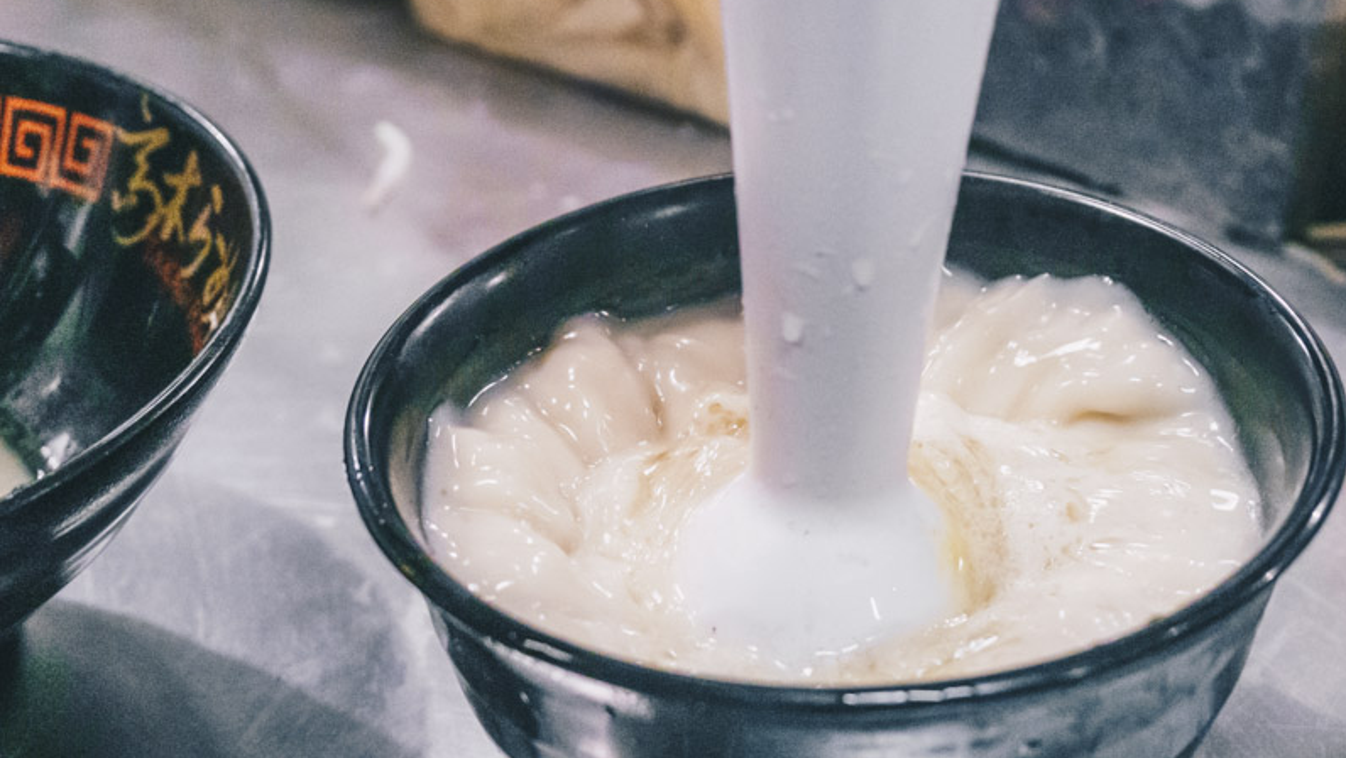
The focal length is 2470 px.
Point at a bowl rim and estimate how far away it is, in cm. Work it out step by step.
Location: (878, 692)
Endpoints: (357, 503), (1331, 503)
Apparent size = 1331 − 357 = 974 px
Physical size ≈ 17.2 cm
Depth = focal length × physical size ÷ apparent size = 2470 × 17.2 ÷ 974 = 43.6 cm
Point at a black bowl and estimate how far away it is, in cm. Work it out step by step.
Location: (848, 752)
Endpoints: (388, 555), (1267, 596)
Apparent size = √((1267 − 388)² + (596 − 555)²) = 880 px
Physical size ≈ 16.1 cm
Depth = focal length × physical size ÷ apparent size = 2470 × 16.1 ÷ 880 = 45.2 cm
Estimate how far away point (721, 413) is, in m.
0.539
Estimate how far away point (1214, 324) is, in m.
0.524
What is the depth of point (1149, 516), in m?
0.498
